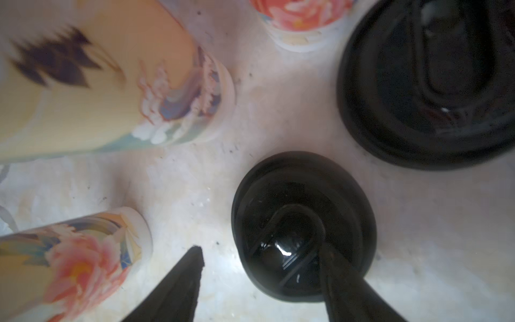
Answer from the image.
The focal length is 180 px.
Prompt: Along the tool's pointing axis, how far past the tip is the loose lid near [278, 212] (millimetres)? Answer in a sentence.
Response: The axial distance from the jaws to the loose lid near [278, 212] is 15 millimetres.

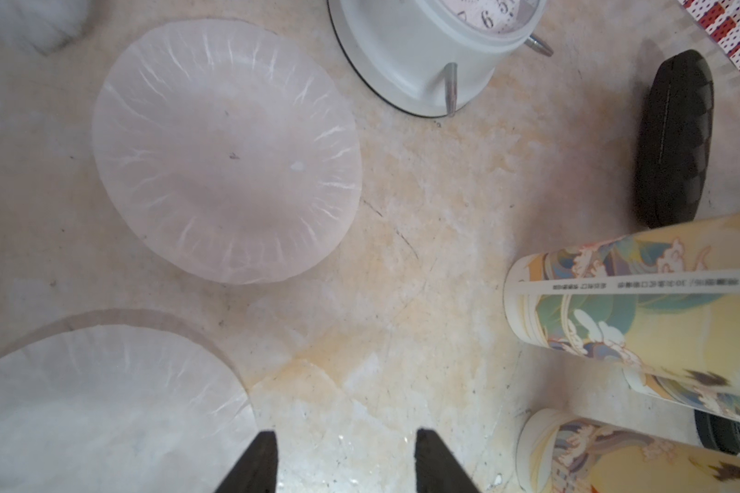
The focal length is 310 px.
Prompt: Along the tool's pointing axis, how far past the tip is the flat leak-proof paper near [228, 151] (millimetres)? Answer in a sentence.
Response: The axial distance from the jaws to the flat leak-proof paper near [228, 151] is 97 millimetres.

